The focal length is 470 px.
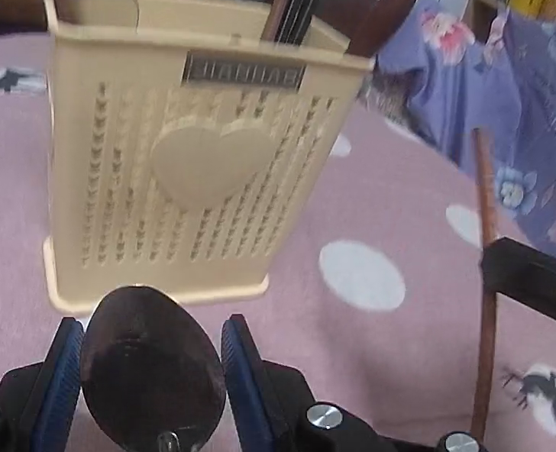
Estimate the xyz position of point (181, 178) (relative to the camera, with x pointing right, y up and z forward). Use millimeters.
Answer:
(-41, 21, 198)

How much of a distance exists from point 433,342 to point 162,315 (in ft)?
0.82

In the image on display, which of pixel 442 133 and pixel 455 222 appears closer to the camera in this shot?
pixel 455 222

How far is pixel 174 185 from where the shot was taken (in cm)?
19.9

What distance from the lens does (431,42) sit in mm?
798

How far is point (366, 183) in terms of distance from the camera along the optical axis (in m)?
0.45

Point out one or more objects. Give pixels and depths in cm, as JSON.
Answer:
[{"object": "metal spoon", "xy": [153, 377], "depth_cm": 9.9}, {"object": "cream utensil holder", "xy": [192, 171], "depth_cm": 19.7}, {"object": "wooden spoon", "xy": [383, 14], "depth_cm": 19.1}]

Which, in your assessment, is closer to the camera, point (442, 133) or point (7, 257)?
point (7, 257)

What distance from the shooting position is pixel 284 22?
23.3 centimetres

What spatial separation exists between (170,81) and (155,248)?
9.2 cm

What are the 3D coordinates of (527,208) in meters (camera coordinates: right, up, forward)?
(0.556, 0.032, 0.924)

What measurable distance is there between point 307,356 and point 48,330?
14.4cm

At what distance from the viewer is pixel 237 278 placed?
272 mm

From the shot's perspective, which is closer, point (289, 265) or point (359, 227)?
point (289, 265)

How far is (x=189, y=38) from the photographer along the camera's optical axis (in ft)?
0.51

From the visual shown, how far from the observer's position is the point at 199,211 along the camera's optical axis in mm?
219

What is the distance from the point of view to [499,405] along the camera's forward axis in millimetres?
281

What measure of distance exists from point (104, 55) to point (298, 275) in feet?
0.68
